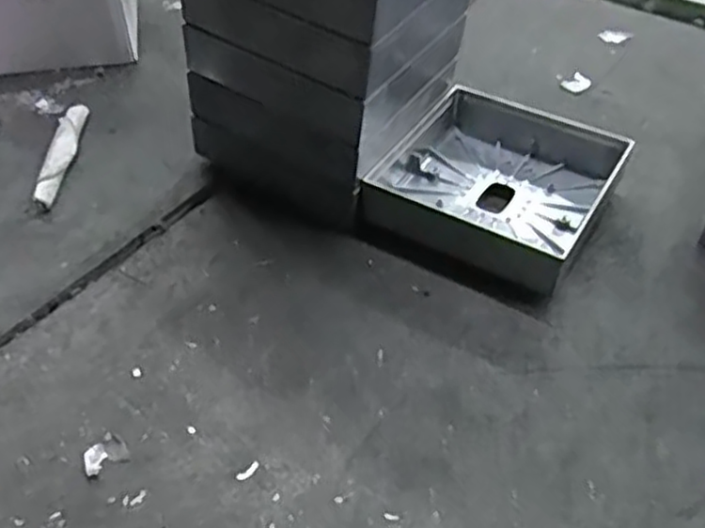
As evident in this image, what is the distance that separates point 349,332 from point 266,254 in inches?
3.23

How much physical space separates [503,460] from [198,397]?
0.16 meters

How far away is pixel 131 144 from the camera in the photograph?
1.792 ft

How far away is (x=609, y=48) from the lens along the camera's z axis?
2.176 ft

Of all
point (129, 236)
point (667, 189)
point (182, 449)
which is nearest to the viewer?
point (182, 449)

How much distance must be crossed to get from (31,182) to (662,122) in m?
0.47

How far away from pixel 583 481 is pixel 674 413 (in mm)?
70

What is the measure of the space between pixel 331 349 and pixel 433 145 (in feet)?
0.65

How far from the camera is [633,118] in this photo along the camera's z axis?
581 millimetres

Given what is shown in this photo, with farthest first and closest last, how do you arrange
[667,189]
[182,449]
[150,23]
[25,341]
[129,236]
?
[150,23], [667,189], [129,236], [25,341], [182,449]

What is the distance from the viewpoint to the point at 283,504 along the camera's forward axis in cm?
35.1

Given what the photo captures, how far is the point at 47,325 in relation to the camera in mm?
427

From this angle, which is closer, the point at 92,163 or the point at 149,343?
the point at 149,343

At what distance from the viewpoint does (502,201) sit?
49.5 centimetres

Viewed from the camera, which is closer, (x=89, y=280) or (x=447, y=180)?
(x=89, y=280)

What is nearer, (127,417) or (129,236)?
(127,417)

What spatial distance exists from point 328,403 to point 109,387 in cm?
11.9

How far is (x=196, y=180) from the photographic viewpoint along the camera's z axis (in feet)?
1.68

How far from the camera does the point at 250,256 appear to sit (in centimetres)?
46.9

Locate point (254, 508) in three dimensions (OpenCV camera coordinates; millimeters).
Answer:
(-47, 116, 350)

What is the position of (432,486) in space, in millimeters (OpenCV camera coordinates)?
(39, 108, 357)

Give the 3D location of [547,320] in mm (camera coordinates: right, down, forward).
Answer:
(115, 34, 435)

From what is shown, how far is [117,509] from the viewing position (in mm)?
348
